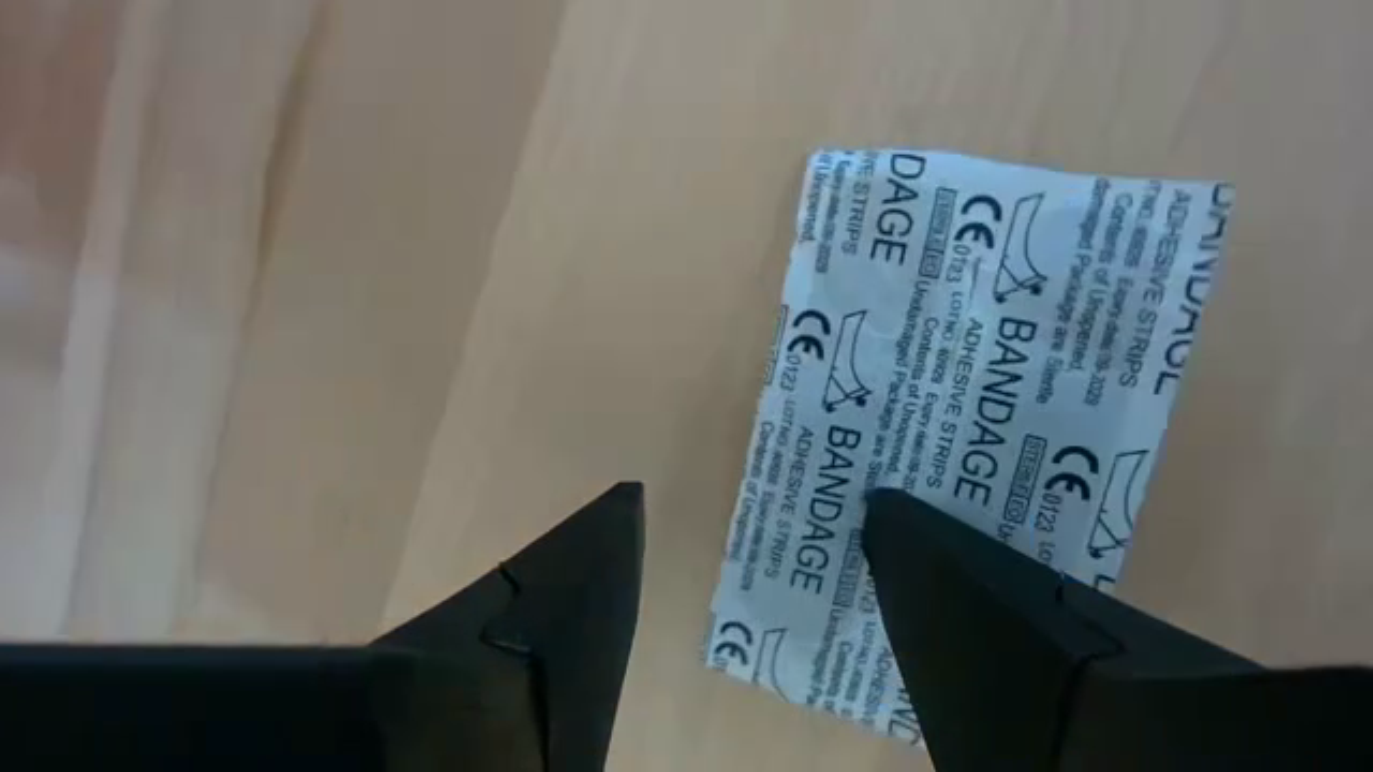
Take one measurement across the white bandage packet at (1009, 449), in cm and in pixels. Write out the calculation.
True span ≈ 5.5 cm
Edge pixels: (762, 396), (1148, 480)
Span in pixels = sqrt((1148 - 762)^2 + (480 - 396)^2) = 395 px
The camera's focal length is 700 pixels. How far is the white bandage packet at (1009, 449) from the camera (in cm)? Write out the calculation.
Depth = focal length * true span / span in pixels = 700 * 5.5 / 395 = 9.7 cm
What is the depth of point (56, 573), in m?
0.154
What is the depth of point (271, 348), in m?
0.132
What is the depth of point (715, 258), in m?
0.108
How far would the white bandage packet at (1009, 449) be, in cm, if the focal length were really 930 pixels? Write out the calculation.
Depth = focal length * true span / span in pixels = 930 * 5.5 / 395 = 12.9 cm
